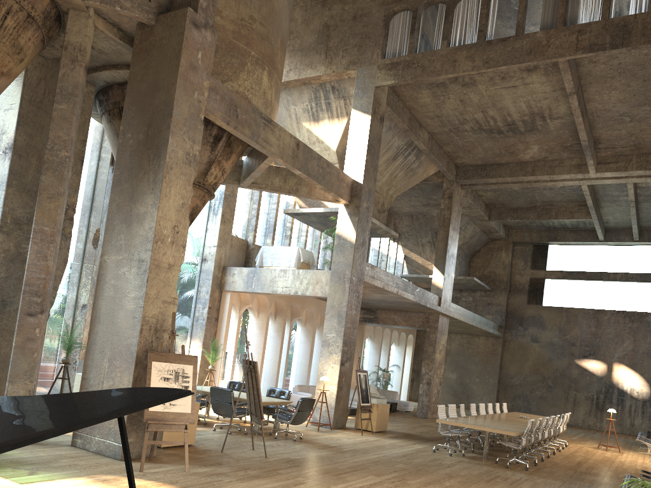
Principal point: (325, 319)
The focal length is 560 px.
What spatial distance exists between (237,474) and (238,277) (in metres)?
9.43

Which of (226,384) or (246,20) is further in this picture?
(226,384)

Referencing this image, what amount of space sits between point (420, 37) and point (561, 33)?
352 centimetres

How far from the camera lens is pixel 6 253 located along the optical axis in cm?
958

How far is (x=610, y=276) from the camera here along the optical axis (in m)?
26.3

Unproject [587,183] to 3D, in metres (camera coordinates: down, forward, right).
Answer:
(-4.69, 19.30, 9.06)

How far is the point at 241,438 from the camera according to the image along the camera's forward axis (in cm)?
1067

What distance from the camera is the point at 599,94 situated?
14.4 meters

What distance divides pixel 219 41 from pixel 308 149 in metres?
3.01

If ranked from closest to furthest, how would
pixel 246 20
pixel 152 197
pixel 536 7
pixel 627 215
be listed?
pixel 152 197, pixel 246 20, pixel 536 7, pixel 627 215

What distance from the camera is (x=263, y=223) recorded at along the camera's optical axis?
56891mm

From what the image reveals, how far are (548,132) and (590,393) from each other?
14053mm

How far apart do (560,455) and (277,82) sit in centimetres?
1141

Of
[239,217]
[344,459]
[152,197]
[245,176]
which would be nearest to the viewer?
[152,197]

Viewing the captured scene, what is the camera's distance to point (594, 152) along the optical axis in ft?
57.0

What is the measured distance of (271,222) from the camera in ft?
60.9

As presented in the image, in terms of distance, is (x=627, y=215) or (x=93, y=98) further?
(x=627, y=215)

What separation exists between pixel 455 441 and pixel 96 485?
1032 cm

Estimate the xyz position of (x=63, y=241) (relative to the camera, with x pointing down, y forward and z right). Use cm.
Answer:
(-145, 1044, -489)

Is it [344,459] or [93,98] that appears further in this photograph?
[93,98]

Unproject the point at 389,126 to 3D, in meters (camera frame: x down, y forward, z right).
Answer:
(-5.94, 17.15, 1.96)

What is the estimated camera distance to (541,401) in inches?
1067

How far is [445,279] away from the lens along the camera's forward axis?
20.6 metres
